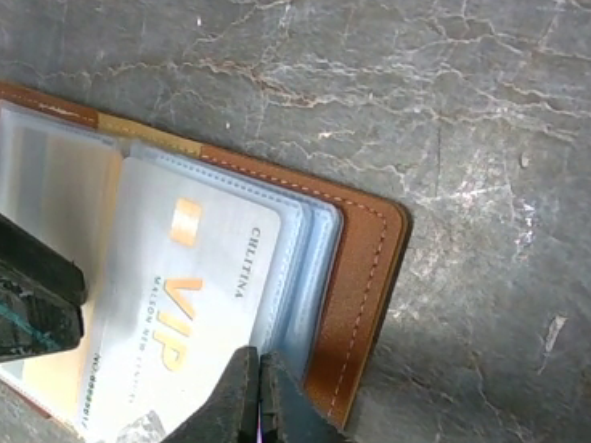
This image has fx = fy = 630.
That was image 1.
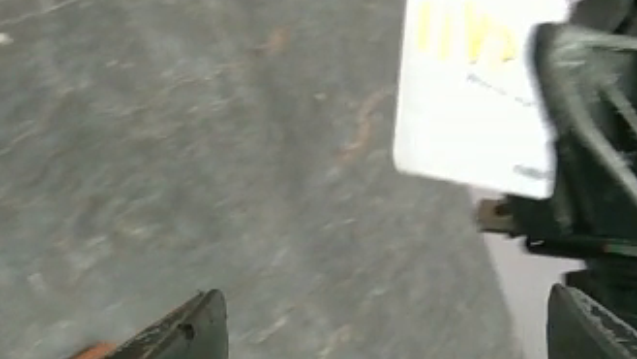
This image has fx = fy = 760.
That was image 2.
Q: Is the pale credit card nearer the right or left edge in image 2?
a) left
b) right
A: b
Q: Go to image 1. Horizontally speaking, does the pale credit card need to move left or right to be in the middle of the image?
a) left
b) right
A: b
